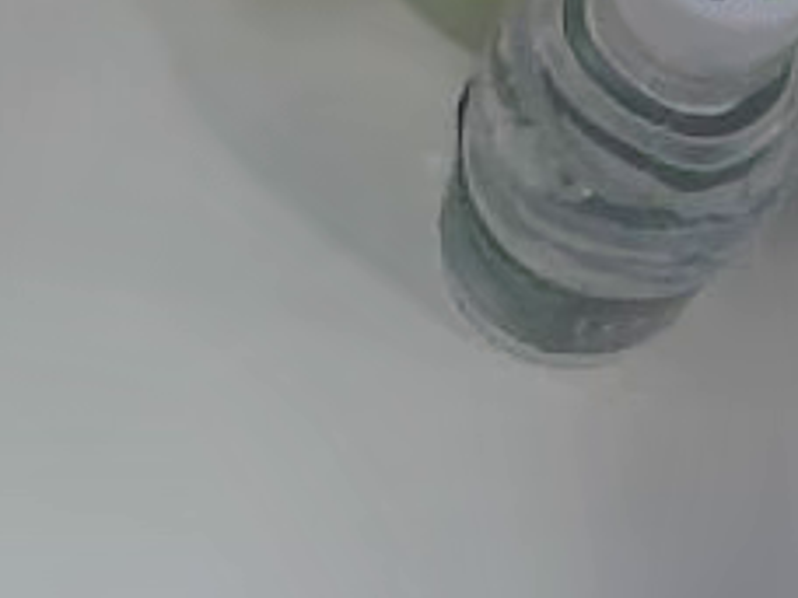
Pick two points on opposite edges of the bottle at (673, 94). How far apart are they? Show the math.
True span ≈ 5.4 cm
Endpoints: (511, 5), (796, 163)
Apparent span = √((796 - 511)² + (163 - 5)²) = 326 px
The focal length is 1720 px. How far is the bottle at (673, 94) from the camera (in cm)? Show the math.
Depth = focal length × true span / apparent span = 1720 × 5.4 / 326 = 28.5 cm
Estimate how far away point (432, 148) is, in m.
0.406
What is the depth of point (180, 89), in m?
0.406
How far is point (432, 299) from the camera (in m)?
0.403
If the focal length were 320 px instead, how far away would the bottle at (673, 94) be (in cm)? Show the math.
Depth = focal length × true span / apparent span = 320 × 5.4 / 326 = 5.3 cm
